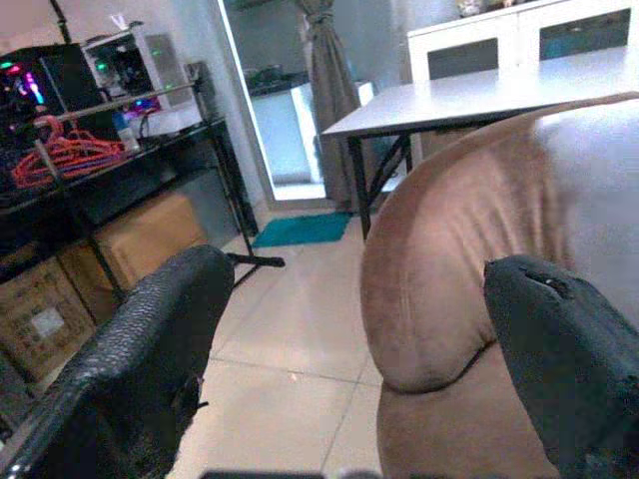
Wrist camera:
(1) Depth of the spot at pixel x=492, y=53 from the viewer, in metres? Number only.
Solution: 1.367
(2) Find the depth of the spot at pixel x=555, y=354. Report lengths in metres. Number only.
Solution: 0.074
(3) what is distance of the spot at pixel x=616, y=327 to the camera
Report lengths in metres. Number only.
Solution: 0.065
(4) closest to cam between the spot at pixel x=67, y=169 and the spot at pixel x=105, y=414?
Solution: spot at pixel x=105, y=414
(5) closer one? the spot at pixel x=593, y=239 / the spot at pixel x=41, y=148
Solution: spot at pixel x=593, y=239
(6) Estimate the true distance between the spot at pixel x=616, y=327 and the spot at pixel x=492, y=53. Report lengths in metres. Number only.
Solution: 1.542
